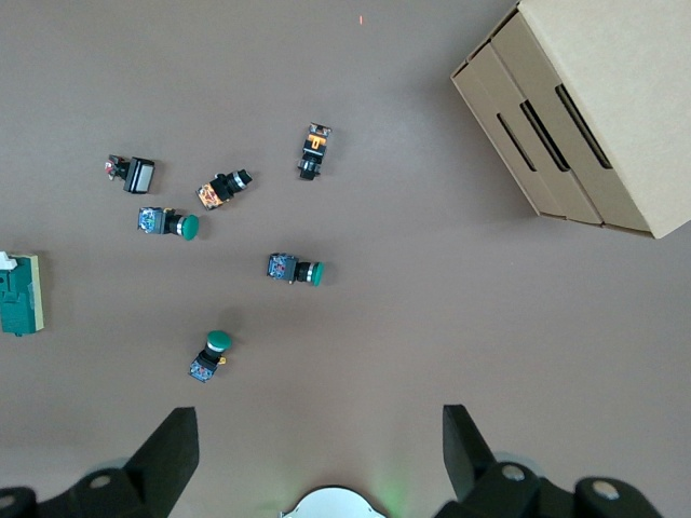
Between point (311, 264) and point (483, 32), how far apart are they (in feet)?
1.326

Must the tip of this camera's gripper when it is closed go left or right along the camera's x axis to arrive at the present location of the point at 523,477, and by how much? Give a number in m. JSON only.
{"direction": "right", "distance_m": 0.054}

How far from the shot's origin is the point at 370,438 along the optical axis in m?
0.695

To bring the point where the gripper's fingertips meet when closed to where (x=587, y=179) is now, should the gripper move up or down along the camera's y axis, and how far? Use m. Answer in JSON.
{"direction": "up", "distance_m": 0.142}

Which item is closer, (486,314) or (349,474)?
(486,314)

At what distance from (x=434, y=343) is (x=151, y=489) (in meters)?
0.583

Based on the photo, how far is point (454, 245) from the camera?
24.81 inches

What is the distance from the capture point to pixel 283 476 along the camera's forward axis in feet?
2.333

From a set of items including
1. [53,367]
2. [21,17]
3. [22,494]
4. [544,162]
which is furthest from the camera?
[53,367]

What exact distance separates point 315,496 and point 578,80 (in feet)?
2.303

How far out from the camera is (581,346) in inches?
25.92

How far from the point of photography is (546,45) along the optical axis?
346mm

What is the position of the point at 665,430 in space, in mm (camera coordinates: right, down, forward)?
(525, 280, 684)

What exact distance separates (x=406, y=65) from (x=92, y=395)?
717 mm

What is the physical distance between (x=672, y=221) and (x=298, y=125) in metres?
0.457

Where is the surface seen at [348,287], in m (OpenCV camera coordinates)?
(0.000, 0.041, 0.645)

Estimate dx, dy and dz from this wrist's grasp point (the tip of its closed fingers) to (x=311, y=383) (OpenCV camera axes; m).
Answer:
(-0.048, 0.140, 0.514)

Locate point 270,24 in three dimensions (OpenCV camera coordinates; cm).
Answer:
(-10.7, -32.7, 57.4)

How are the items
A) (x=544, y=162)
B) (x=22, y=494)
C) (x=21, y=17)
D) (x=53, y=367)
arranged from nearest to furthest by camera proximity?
(x=22, y=494) → (x=544, y=162) → (x=21, y=17) → (x=53, y=367)

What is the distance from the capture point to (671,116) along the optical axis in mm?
354

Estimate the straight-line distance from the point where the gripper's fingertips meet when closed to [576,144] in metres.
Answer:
0.369

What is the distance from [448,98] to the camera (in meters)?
0.590

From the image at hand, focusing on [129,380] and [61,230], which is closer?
[61,230]

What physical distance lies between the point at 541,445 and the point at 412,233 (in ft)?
1.382

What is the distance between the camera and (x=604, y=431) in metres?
0.686

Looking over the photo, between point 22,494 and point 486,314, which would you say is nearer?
point 22,494

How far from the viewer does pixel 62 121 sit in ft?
1.978
